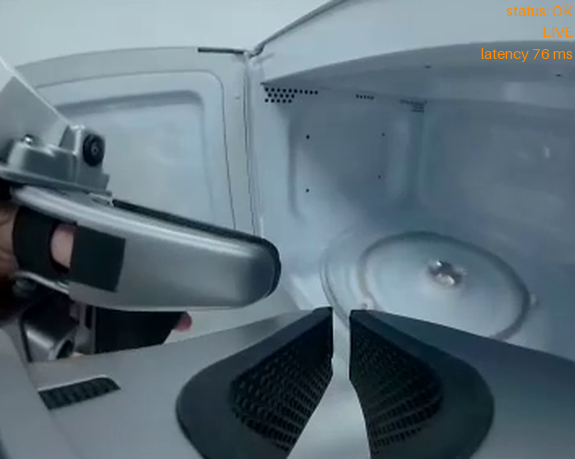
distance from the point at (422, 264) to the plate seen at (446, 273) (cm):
2.7
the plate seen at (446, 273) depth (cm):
22.4
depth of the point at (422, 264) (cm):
24.4
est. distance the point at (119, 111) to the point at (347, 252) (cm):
26.3
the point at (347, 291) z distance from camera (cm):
22.8
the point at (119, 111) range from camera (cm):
17.6
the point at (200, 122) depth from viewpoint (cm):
20.6
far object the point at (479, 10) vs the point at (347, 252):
point at (347, 252)
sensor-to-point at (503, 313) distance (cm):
16.3
